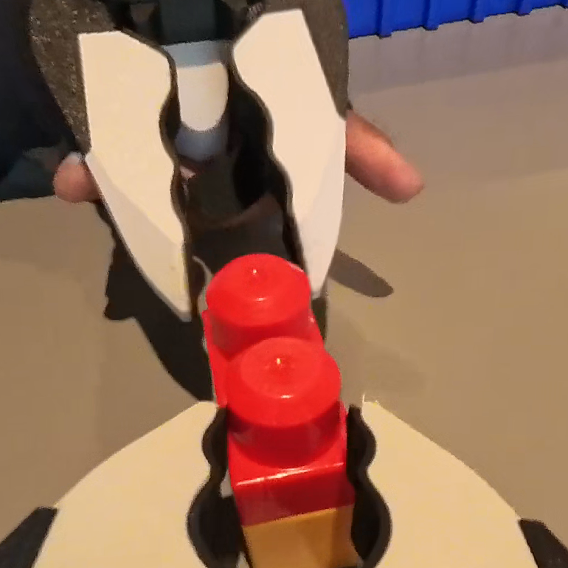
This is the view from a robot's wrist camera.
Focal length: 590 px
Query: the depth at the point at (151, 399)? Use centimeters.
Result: 22.8 centimeters
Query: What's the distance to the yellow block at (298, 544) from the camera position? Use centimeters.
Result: 14.8 centimeters
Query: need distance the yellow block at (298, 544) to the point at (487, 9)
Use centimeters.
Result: 42.1 centimeters
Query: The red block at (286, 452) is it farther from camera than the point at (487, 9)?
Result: no
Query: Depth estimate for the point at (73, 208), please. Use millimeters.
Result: 336 millimeters
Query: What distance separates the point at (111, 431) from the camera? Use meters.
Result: 0.217 meters
